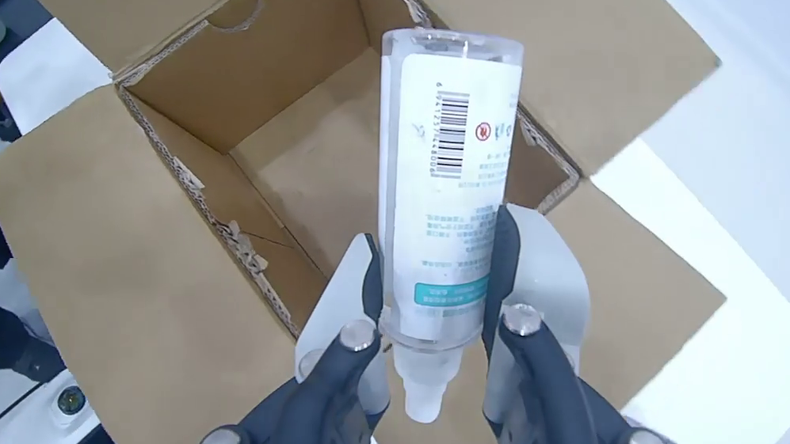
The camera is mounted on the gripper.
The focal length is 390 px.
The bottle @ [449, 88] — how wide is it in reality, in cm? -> About 3 centimetres
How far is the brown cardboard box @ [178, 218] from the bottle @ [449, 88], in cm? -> About 26 centimetres
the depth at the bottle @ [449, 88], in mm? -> About 93 millimetres
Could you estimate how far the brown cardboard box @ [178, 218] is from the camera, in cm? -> About 27 centimetres
